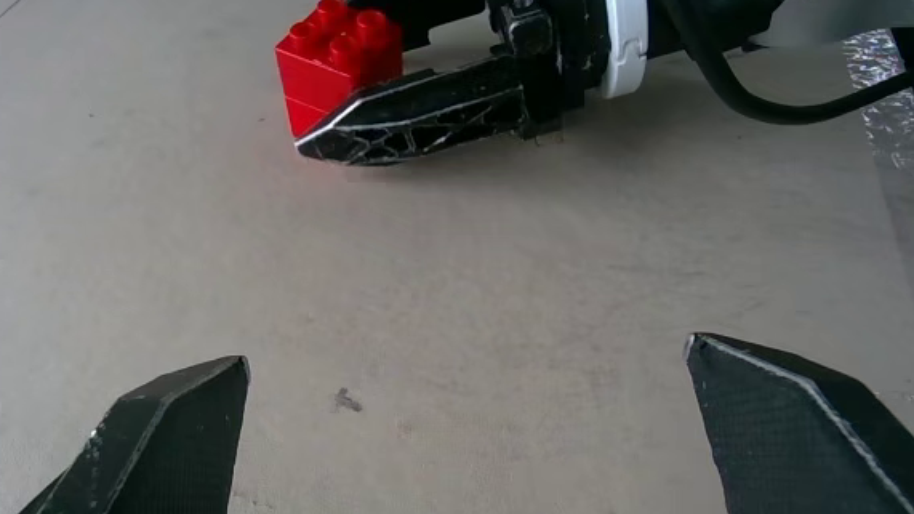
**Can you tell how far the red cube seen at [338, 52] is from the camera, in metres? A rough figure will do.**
Depth: 0.21 metres.

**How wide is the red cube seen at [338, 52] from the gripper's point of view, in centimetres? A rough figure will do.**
I'd say 4 centimetres.

